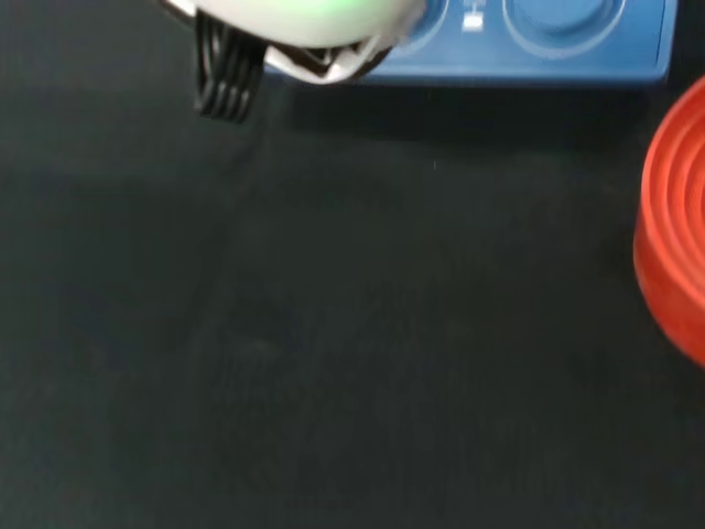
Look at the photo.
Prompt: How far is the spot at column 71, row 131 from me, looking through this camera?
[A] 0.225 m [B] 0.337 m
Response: B

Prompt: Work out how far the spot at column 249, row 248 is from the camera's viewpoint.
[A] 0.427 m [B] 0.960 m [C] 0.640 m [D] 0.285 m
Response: D

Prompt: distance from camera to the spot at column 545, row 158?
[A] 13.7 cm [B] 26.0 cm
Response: B

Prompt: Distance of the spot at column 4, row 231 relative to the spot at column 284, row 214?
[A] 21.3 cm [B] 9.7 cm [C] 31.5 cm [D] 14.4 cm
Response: D

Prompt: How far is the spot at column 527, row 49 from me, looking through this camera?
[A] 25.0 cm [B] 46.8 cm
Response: A

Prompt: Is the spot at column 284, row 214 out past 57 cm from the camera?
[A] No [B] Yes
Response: A

